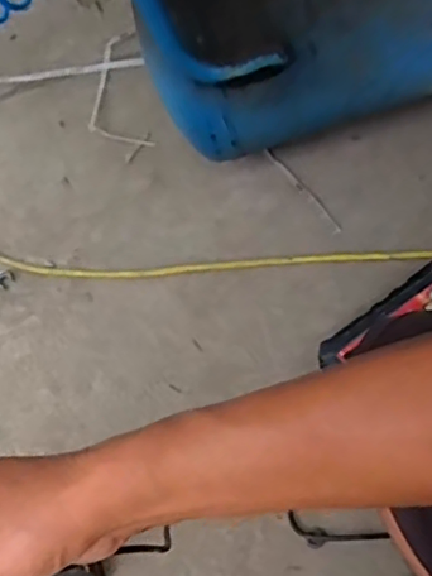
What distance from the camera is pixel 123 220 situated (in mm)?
961

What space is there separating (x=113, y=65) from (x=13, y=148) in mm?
184

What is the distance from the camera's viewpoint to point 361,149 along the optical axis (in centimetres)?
90.7

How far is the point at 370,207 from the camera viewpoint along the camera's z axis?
2.882ft

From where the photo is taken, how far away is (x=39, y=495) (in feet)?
1.038

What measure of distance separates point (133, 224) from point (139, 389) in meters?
0.229

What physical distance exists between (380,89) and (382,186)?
0.121 meters

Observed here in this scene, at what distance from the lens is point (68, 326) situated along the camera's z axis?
2.973 ft

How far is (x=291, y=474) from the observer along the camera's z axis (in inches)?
12.76

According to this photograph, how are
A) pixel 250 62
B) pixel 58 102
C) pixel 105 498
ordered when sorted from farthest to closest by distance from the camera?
pixel 58 102, pixel 250 62, pixel 105 498

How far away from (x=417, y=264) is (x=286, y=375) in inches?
7.96

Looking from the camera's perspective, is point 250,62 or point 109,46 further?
point 109,46

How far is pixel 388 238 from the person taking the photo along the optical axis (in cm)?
87.0

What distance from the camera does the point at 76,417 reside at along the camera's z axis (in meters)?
0.842

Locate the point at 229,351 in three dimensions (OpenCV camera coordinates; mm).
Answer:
(16, 78, 855)

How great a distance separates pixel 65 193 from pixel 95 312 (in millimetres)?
189

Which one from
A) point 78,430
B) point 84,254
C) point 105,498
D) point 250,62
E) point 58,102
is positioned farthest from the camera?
point 58,102

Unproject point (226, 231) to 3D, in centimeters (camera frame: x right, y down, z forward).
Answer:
(1.5, -7.0, 93.1)

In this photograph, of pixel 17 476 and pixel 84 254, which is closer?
pixel 17 476

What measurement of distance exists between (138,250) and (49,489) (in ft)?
2.096

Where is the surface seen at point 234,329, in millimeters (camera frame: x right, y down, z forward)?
(23, 51, 868)

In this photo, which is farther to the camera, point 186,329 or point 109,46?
point 109,46

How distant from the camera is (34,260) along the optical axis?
958 mm
